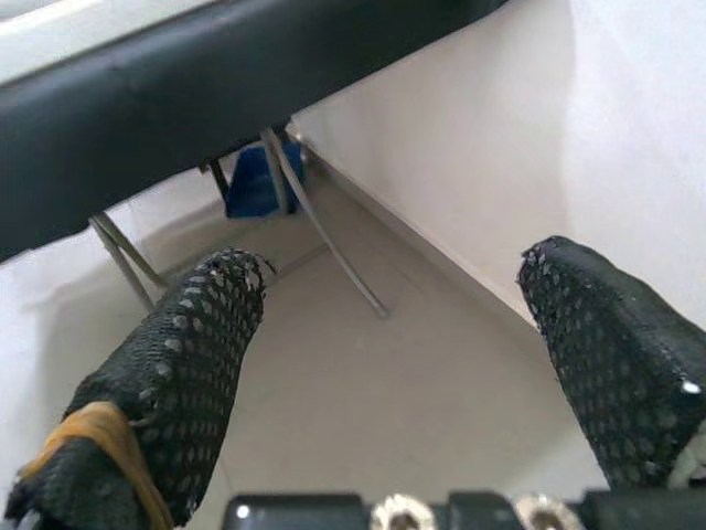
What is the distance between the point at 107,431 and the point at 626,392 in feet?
0.251

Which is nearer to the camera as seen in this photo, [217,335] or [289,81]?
[217,335]

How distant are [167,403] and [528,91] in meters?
0.597

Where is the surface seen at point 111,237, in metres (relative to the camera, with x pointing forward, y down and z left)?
(0.998, -0.051, 0.541)

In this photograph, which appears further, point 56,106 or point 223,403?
point 56,106

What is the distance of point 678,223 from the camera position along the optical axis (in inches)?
18.54

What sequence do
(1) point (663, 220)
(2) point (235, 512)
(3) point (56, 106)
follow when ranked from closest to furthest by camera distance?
(2) point (235, 512)
(3) point (56, 106)
(1) point (663, 220)

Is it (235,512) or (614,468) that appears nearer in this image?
(235,512)

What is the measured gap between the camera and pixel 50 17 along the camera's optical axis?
39.6cm

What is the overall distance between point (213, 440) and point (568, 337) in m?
0.067

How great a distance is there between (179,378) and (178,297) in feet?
0.049

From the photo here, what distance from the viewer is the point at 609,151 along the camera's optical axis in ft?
1.644

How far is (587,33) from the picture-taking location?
1.494ft

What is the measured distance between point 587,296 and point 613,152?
20.04 inches

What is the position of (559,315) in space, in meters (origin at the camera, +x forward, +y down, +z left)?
(0.086, 0.011, -0.041)

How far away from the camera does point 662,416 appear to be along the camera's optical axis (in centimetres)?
6.1

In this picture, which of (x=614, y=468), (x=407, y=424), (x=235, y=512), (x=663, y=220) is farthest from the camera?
(x=407, y=424)

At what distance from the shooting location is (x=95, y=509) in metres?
0.059

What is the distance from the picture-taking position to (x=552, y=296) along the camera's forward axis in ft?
0.290

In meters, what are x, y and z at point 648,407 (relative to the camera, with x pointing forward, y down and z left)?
(0.063, 0.021, -0.042)

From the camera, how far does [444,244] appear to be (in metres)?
0.978

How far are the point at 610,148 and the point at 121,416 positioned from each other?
0.563 metres

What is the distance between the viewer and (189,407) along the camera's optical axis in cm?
6.8
